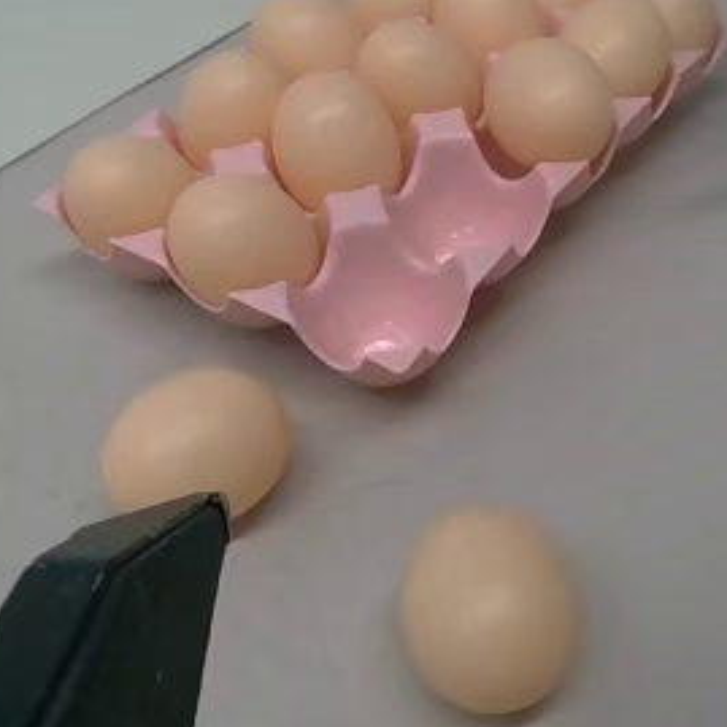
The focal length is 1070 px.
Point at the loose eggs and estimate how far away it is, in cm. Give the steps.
Pixel: (493, 609)
Edge pixels: (476, 509), (502, 713)
Apparent span = sqrt((502 - 476)^2 + (713 - 509)^2) = 206 px
True span ≈ 4.2 cm
Depth = focal length * true span / apparent span = 1070 * 4.2 / 206 = 21.8 cm
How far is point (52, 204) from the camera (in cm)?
30.3
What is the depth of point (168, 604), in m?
0.086
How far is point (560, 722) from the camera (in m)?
0.223
